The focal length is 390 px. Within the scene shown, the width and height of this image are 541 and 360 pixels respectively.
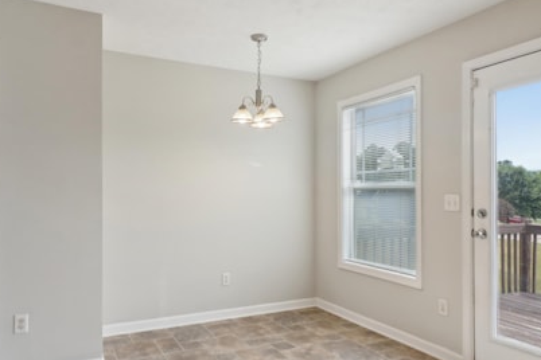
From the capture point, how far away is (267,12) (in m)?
3.01

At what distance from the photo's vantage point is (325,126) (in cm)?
463

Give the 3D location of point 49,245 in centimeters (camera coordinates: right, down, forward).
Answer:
(-158, 47, 266)

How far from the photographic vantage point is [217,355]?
10.2 ft

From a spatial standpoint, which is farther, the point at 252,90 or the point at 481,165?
the point at 252,90

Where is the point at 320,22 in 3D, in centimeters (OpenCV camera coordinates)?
(38, -122, 319)

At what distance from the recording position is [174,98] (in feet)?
12.9

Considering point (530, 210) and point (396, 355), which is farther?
point (396, 355)

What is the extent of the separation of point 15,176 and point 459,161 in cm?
325

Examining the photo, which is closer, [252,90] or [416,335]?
[416,335]

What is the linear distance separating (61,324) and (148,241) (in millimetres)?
1197

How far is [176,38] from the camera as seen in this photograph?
3.38 meters

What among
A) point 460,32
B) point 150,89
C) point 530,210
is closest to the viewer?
point 530,210

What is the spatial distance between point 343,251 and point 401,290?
0.84m

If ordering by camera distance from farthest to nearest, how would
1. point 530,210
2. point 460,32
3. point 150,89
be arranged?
point 150,89 → point 460,32 → point 530,210

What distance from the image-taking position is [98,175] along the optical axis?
286cm

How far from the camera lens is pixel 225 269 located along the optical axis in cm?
412

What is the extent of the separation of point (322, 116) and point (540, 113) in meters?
2.29

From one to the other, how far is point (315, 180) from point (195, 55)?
1980mm

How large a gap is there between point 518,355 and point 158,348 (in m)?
2.67

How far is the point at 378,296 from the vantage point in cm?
381

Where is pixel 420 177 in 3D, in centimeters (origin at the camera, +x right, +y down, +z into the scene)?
(127, -1, 350)

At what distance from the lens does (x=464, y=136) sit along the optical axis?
10.2ft
